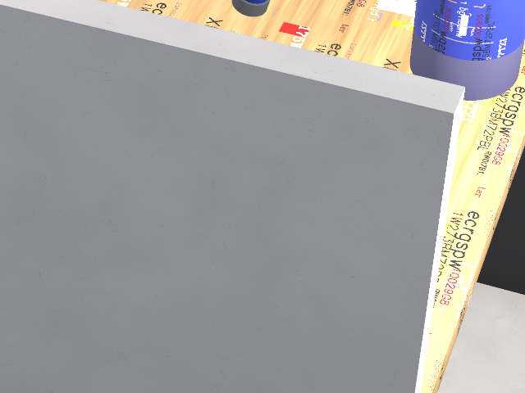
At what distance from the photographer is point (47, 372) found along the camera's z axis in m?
0.933

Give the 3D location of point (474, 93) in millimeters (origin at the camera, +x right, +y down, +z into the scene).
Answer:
(166, -80, 1237)

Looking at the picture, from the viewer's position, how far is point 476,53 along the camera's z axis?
3.969ft

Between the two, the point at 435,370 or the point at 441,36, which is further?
the point at 441,36

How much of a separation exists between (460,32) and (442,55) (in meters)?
0.029

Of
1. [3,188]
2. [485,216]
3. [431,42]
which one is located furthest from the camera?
[431,42]

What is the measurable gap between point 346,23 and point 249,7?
89 mm

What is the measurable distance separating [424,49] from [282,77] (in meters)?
0.529

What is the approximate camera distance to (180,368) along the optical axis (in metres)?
0.887

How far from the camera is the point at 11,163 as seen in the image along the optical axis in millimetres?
822

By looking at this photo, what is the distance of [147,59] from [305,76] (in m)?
0.078

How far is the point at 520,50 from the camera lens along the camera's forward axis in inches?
48.68

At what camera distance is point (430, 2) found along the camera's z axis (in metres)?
1.201

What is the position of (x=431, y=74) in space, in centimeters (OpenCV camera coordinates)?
(13.3, -9.6, 123.9)

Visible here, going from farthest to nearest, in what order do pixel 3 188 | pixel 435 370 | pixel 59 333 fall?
pixel 435 370
pixel 59 333
pixel 3 188

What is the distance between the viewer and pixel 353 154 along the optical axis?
73.7 centimetres

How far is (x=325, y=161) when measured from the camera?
0.746 metres

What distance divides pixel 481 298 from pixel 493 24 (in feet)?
3.647

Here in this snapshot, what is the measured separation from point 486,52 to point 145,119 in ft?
1.651

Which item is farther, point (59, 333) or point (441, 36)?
point (441, 36)

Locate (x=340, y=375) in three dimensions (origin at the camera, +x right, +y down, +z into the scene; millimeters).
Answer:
(41, 96, 844)

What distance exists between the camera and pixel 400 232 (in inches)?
29.89

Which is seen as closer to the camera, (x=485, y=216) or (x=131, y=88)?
(x=131, y=88)
